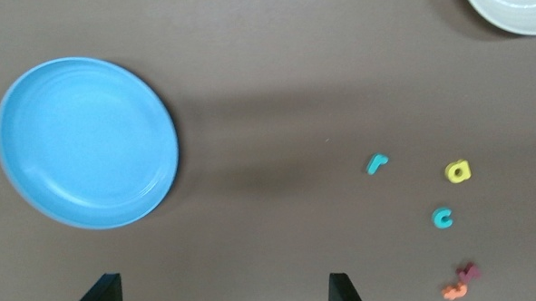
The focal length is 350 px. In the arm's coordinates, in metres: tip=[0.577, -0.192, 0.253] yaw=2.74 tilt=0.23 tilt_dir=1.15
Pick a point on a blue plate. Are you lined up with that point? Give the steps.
Blue plate: pixel (88, 143)
Where the gripper would land: (239, 131)
Offset right in the picture ≈ -0.176 m
Offset up in the picture ≈ -0.010 m
Picture right, in the arm's axes = (cos(yaw), sin(yaw)) = (cos(2.74), sin(2.74)) = (-0.920, 0.391)
Picture up, in the arm's axes = (-sin(yaw), cos(yaw)) = (-0.391, -0.920)
Move = offset right · picture right + offset up · picture up = -0.176 · (-0.920, 0.391) + (-0.010) · (-0.391, -0.920) = (0.166, -0.060) m
Target = tip + move = (0.577, -0.192) + (0.166, -0.060) = (0.743, -0.252) m
Distance to move = √(0.166² + (-0.060)²) = 0.177 m
Lined up (within 0.02 m)? 0.177 ≥ 0.02, so no
